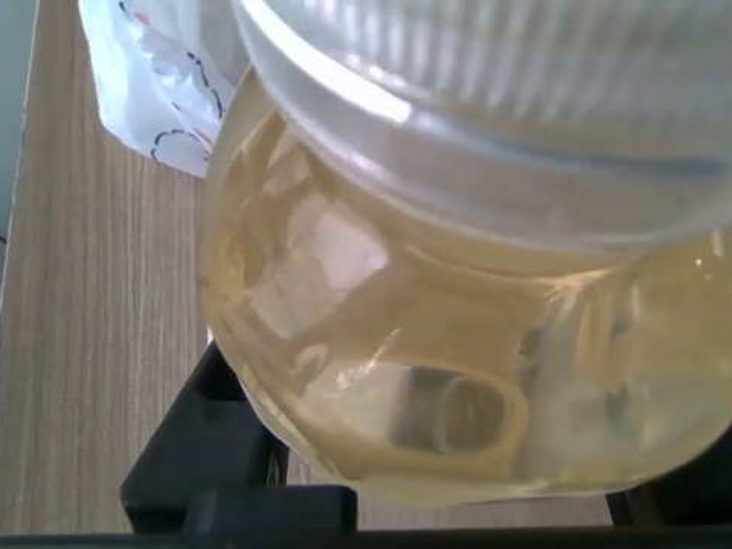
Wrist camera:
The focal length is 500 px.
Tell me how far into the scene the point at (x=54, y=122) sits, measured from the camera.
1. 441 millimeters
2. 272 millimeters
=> 2
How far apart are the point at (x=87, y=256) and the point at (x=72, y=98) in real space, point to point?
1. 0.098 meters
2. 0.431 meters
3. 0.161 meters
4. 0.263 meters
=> 1
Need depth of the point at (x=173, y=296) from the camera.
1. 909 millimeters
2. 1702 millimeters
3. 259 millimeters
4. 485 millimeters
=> 3
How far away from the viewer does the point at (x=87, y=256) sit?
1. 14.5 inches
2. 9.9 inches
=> 2
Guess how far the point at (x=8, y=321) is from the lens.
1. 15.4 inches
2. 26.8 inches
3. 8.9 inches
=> 3
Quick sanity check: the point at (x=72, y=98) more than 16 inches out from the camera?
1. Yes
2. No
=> 2
